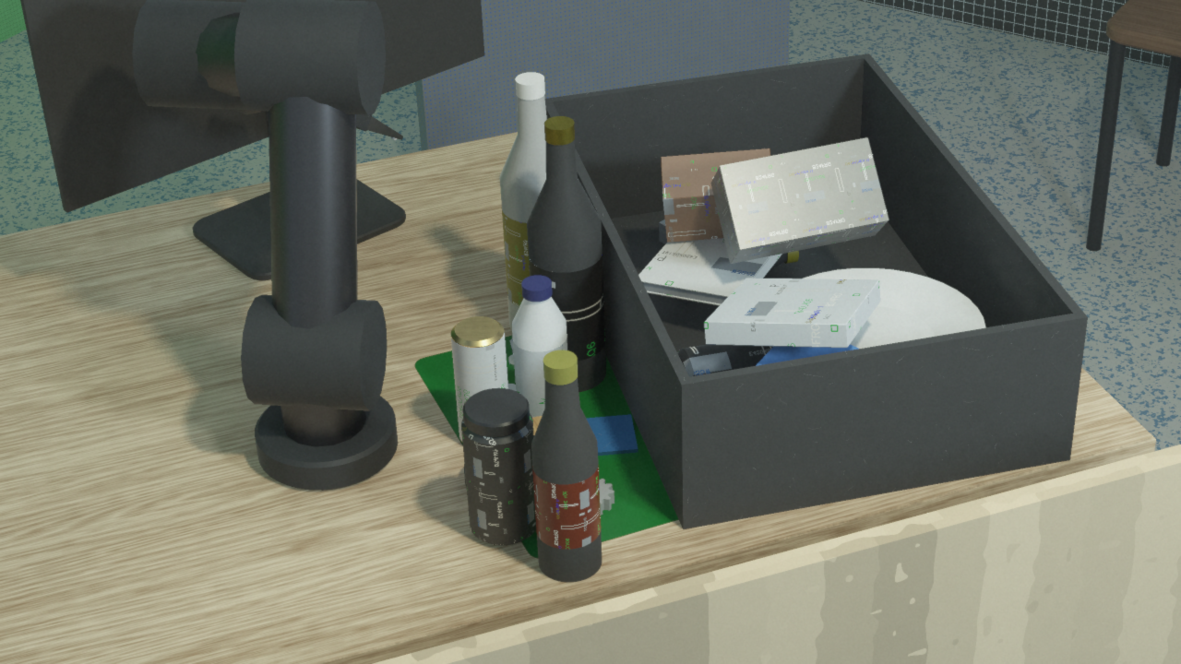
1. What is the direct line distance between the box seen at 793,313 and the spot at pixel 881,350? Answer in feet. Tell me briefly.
Close to 0.4 feet.
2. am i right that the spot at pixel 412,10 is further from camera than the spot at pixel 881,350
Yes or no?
Yes
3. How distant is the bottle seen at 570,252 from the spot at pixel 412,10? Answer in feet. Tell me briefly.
Just about 1.7 feet.
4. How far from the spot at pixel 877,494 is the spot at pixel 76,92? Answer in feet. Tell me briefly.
Best guess: 3.1 feet.
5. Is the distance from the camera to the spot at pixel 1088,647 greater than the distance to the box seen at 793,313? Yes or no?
No
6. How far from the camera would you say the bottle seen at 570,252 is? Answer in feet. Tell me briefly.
Around 6.7 feet.
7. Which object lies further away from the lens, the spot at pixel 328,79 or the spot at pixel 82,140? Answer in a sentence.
I'd go with the spot at pixel 82,140.
